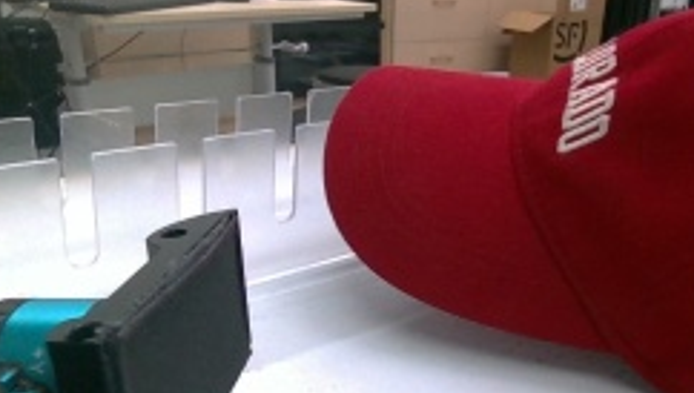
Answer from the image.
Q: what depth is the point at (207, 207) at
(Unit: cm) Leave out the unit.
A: 25.1
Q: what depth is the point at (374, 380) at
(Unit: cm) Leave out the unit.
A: 21.3
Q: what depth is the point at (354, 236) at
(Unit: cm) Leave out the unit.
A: 23.3
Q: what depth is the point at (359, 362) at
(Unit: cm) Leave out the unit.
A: 22.2
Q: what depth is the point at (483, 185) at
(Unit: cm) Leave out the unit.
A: 21.3
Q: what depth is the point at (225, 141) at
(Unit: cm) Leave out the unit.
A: 24.7
